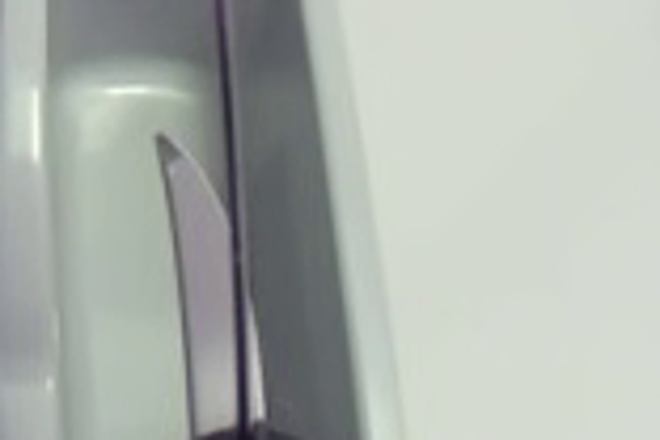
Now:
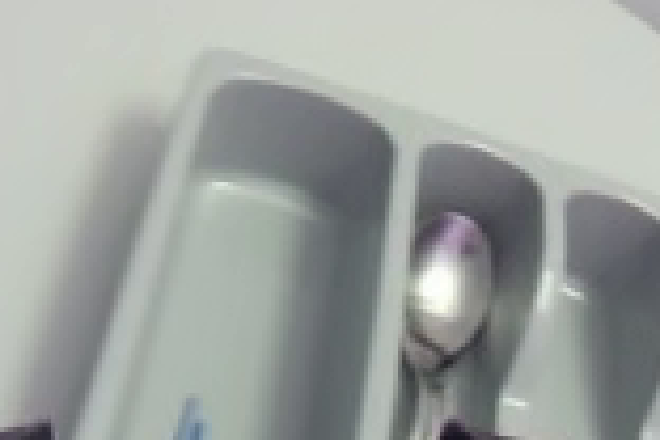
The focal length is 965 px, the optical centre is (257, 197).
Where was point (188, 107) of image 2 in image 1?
out of view
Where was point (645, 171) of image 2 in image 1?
out of view
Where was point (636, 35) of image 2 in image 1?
out of view
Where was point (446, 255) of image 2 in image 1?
out of view
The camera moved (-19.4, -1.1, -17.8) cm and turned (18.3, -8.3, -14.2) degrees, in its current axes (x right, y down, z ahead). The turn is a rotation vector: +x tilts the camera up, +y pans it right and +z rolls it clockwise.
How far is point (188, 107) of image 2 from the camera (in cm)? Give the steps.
In image 1: out of view, so can't triangulate
Depth by eye ≈ 35.2 cm
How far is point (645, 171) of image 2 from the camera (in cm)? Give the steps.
In image 1: out of view, so can't triangulate
Depth by eye ≈ 49.7 cm
